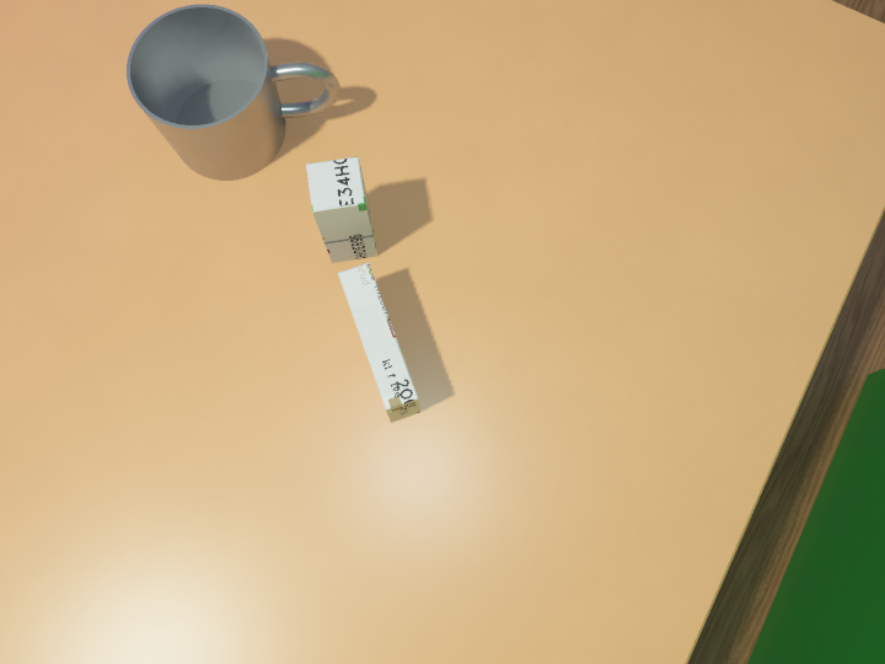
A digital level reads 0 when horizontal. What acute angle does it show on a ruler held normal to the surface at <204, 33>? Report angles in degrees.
2°.
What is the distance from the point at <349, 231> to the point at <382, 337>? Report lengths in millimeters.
71 mm.
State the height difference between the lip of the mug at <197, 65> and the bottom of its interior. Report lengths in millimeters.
76 mm.
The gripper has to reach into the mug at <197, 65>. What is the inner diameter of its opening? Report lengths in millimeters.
82 mm.
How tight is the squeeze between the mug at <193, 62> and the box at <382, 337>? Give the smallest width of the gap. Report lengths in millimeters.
109 mm.
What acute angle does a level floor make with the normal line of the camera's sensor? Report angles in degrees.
75°.
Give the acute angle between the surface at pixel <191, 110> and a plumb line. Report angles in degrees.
90°.
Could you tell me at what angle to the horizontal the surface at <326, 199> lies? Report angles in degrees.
0°.
